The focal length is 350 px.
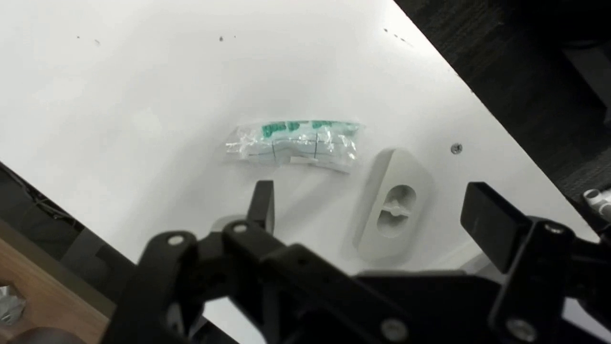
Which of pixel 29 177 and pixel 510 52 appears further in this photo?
pixel 510 52

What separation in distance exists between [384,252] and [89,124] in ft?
0.793

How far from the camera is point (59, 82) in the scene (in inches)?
9.97

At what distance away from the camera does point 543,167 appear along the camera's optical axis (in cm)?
105.0

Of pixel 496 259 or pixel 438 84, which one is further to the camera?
pixel 438 84

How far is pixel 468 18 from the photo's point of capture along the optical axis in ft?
3.023

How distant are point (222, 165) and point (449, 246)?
18.9 cm

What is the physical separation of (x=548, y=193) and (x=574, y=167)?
1.000 meters

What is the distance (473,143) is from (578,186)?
108.1 cm

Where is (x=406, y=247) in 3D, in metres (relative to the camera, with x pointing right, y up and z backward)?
(0.080, -0.059, -0.281)

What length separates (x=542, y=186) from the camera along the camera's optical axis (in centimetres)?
25.7

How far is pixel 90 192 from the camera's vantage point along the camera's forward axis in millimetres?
285

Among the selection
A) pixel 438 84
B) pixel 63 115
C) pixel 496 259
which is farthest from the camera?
pixel 63 115

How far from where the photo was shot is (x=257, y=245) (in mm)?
105

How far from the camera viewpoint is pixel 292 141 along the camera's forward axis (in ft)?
0.800

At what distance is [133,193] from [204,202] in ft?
0.189

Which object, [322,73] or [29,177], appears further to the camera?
[29,177]

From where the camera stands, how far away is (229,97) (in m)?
0.248

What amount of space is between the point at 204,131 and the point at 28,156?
0.146m

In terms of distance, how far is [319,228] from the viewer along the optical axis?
281 mm

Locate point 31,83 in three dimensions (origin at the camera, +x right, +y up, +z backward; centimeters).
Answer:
(-20.0, 6.5, -25.5)

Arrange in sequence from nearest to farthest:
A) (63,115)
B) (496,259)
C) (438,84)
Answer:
(496,259) → (438,84) → (63,115)

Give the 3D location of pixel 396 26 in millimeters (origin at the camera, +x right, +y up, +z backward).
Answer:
(58, 95, -226)
